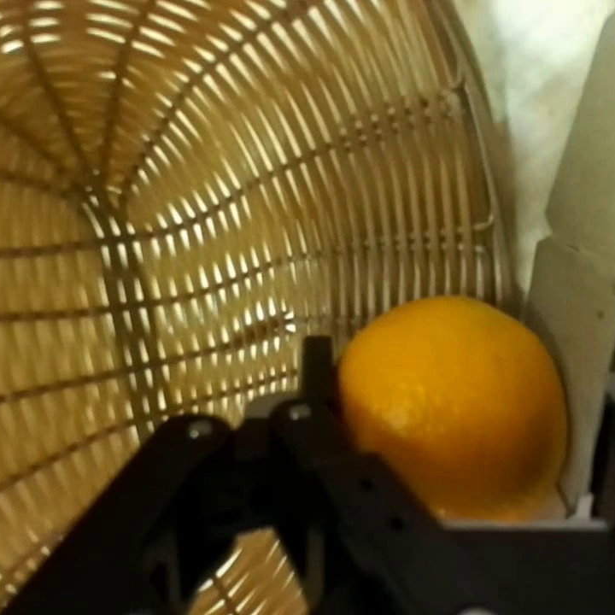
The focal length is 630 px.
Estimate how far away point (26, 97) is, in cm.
22.0
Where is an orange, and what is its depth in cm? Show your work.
Position in the image: (451, 389)
Edges: (369, 324), (555, 484)
Size in the image = sqrt((555 - 369)^2 + (484 - 324)^2) = 245 px
True size ≈ 5.2 cm
Depth = focal length * true size / size in the image = 630 * 5.2 / 245 = 13.4 cm
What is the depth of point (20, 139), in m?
0.23
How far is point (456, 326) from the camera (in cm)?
13.2
